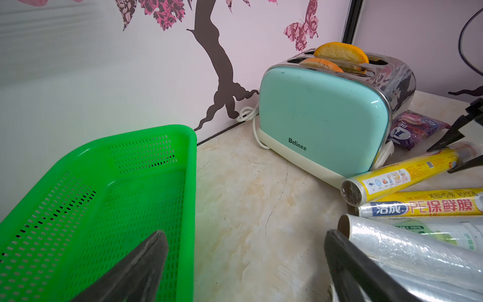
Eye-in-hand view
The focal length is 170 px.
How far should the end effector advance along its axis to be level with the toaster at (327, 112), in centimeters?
20.6
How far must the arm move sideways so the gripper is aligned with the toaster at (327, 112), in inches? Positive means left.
-5.4
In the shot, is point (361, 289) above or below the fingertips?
below
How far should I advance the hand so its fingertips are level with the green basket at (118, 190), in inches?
9.0
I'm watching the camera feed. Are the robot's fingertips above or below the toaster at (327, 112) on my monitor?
below
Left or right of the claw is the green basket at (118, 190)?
left
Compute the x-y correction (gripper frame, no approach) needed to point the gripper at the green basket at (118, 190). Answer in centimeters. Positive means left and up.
(27.7, -16.4)
